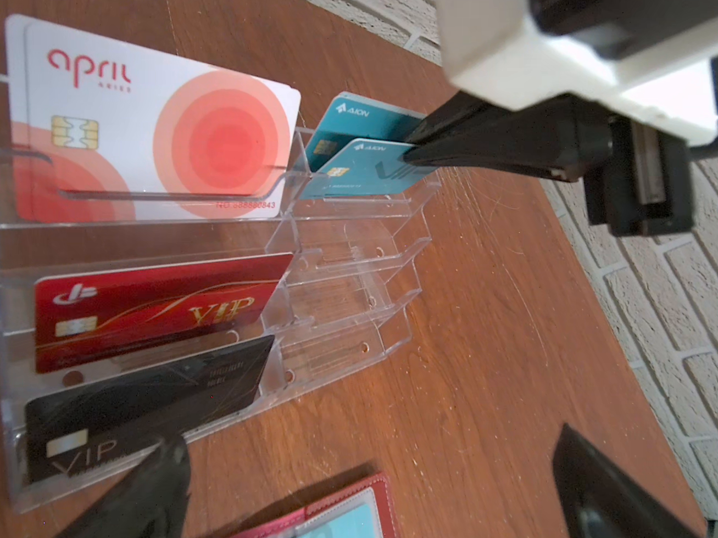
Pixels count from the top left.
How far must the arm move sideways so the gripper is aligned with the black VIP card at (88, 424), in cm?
left 9.8 cm
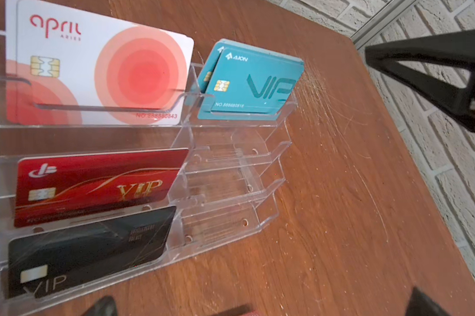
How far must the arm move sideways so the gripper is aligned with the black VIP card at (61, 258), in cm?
left 10.6 cm
